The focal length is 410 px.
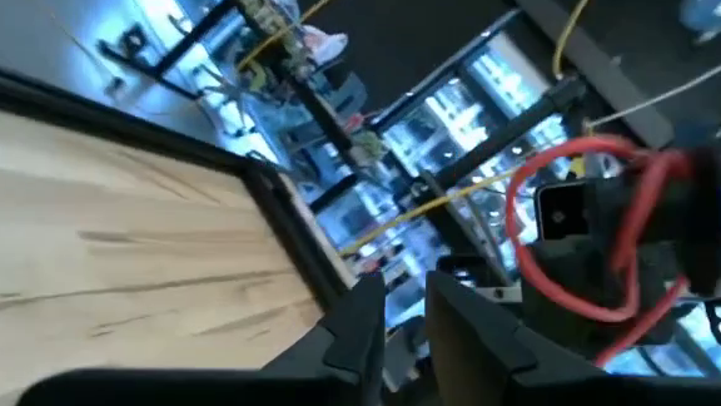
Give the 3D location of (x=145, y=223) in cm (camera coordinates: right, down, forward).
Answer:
(-17.0, 1.6, 31.7)

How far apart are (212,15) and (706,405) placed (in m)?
2.815

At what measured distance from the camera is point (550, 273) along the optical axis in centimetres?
21.3

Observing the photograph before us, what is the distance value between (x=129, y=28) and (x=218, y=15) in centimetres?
75.8

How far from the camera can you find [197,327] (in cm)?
28.9

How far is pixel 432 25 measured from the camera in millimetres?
3193

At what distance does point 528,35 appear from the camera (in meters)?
3.185

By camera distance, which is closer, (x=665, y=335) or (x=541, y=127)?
(x=665, y=335)

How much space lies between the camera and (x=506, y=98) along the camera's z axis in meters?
3.207

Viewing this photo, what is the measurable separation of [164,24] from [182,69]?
50.5cm

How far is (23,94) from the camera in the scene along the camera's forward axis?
0.272 meters

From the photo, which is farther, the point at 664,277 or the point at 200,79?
the point at 200,79

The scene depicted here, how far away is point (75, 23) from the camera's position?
2.185 meters

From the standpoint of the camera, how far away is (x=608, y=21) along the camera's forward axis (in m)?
3.010

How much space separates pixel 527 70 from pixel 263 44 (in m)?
2.185

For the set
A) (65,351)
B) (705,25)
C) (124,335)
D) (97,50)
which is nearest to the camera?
(65,351)

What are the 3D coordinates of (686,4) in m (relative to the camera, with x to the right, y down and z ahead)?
(2.306, -1.402, 2.892)

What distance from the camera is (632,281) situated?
0.179 m

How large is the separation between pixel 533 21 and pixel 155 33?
2834mm

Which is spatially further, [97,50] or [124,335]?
[97,50]

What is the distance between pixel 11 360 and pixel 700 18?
3924 millimetres

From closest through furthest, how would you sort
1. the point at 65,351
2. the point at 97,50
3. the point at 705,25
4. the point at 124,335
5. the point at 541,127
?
the point at 65,351, the point at 124,335, the point at 541,127, the point at 97,50, the point at 705,25

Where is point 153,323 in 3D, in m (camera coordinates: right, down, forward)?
(-0.135, 0.079, 0.259)
